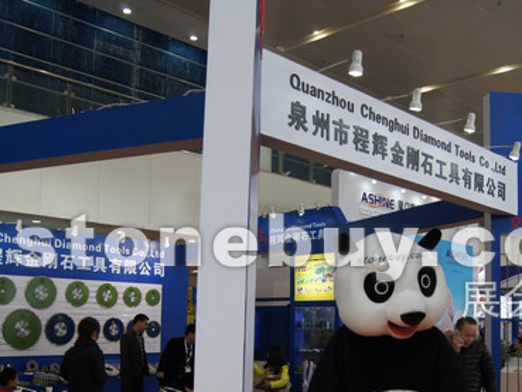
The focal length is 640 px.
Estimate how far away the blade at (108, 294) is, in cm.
1064.2
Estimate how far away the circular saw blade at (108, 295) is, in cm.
1064.2
